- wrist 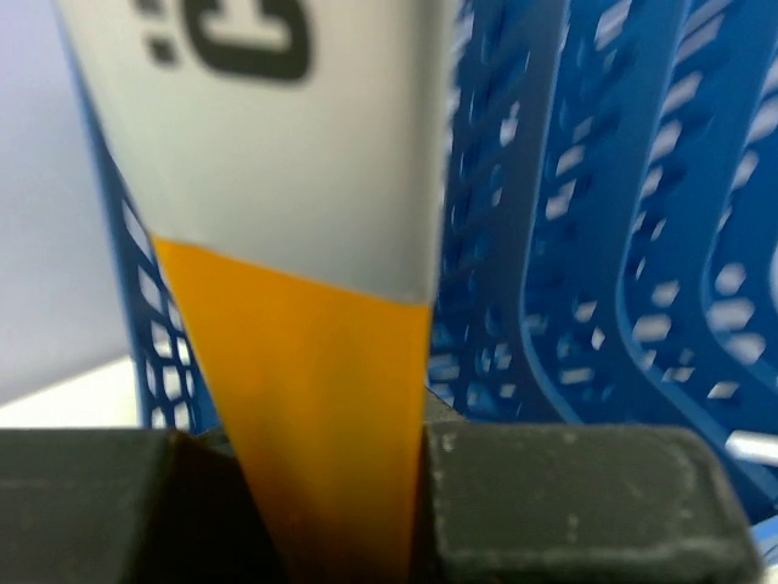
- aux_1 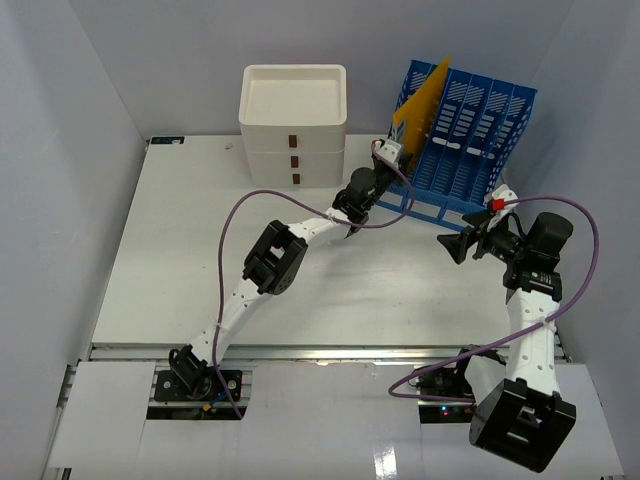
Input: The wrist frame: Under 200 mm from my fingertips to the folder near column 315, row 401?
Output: yes
